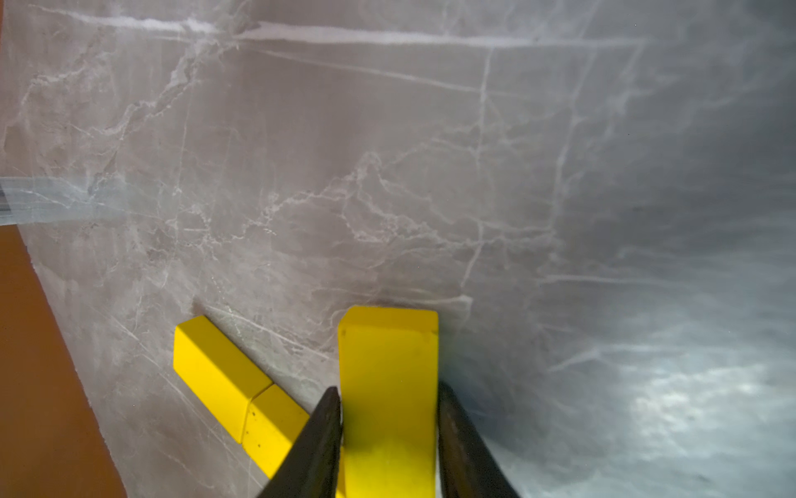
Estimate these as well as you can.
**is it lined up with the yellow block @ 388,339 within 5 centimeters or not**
yes

